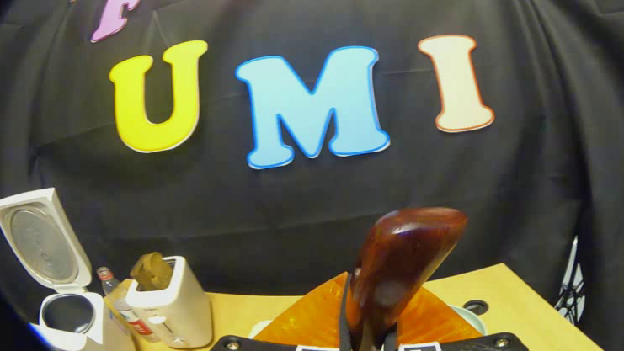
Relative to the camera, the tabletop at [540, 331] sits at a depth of 27.2 cm.
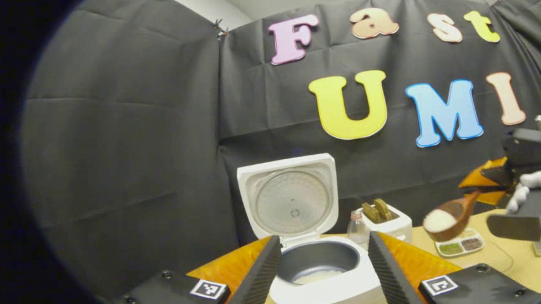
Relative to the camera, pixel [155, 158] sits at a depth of 75.2 cm.
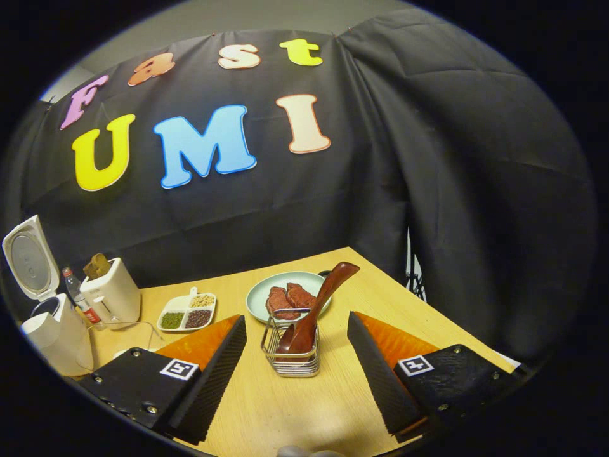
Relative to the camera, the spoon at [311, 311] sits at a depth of 26.1 cm.
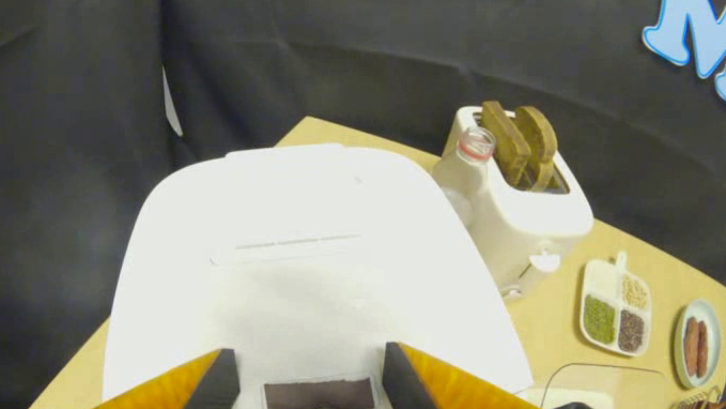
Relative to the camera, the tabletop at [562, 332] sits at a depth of 31.9 cm.
